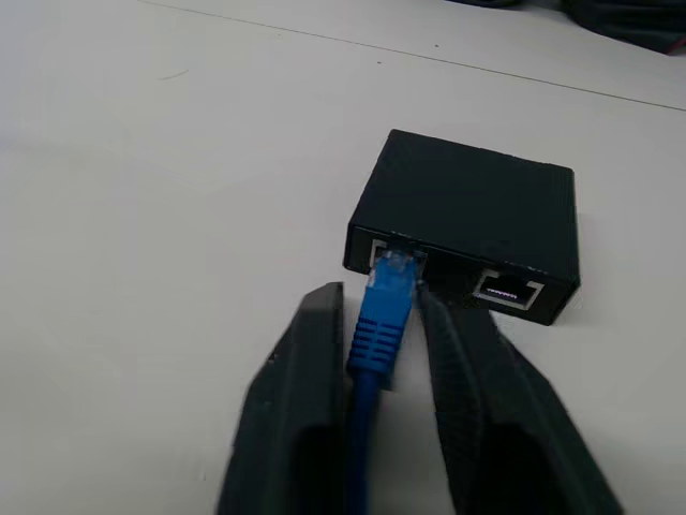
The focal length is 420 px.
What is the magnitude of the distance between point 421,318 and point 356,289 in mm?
20

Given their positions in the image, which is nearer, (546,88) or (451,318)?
(451,318)

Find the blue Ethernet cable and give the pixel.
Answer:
[377, 333]

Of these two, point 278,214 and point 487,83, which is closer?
point 278,214

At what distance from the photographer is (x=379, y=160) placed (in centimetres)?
12.3

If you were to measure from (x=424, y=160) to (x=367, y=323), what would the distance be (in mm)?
55

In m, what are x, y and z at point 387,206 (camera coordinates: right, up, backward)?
(0.013, 0.013, -0.110)

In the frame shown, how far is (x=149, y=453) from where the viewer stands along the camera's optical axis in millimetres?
88

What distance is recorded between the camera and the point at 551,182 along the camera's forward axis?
4.88 inches

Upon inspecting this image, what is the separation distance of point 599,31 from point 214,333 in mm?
321

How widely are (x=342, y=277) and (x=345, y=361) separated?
0.093 ft

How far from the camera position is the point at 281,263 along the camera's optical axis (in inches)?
4.86

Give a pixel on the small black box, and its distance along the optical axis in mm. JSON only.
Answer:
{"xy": [472, 203], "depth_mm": 112}

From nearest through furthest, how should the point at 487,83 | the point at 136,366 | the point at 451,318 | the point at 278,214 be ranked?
the point at 451,318, the point at 136,366, the point at 278,214, the point at 487,83

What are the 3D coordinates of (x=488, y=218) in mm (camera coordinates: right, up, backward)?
(39, 10, -108)

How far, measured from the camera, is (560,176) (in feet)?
0.420

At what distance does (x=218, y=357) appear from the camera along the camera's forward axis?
102 mm

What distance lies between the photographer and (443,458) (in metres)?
0.083

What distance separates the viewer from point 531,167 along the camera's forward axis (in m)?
0.126
